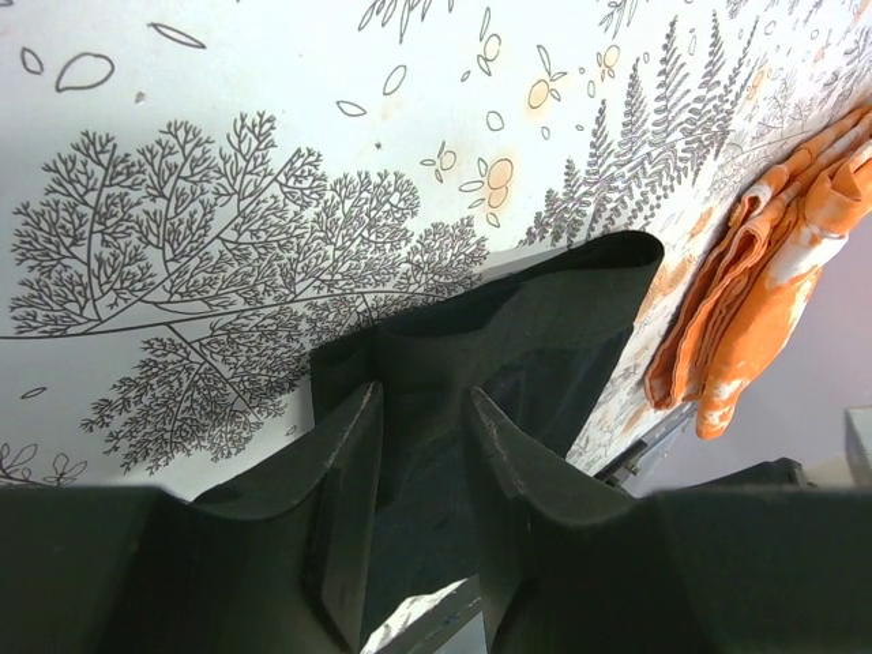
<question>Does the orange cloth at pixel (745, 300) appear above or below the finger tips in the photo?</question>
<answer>In the photo, the orange cloth at pixel (745, 300) is above the finger tips.</answer>
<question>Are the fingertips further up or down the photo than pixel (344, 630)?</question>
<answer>The fingertips are further up in the photo.</answer>
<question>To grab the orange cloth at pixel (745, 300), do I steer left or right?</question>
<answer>The orange cloth at pixel (745, 300)? right.</answer>
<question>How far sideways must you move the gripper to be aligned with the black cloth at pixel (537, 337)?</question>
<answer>About 46 millimeters right.</answer>
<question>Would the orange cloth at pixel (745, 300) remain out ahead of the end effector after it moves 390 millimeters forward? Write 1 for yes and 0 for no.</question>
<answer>0</answer>
